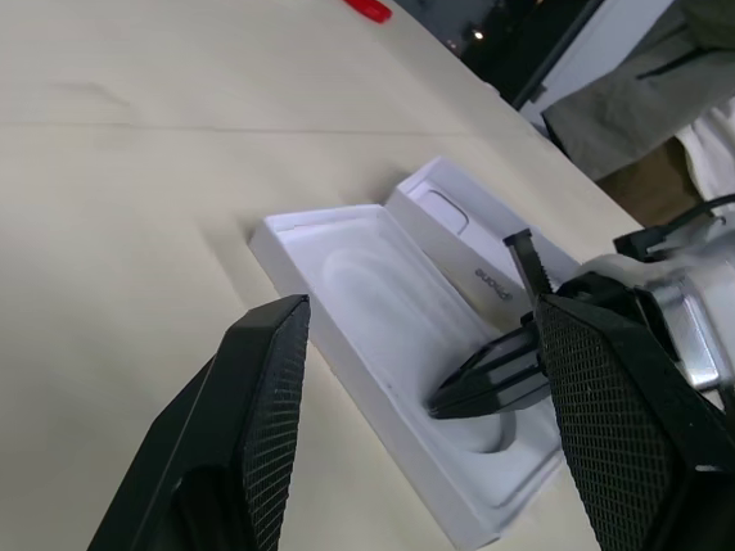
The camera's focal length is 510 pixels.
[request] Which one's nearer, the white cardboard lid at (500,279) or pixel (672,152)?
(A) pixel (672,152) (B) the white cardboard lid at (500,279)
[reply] B
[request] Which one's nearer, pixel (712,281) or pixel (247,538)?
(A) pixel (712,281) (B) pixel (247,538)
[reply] B
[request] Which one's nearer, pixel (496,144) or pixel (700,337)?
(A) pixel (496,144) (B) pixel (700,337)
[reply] B
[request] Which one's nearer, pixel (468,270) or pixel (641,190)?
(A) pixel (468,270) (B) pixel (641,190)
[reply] A
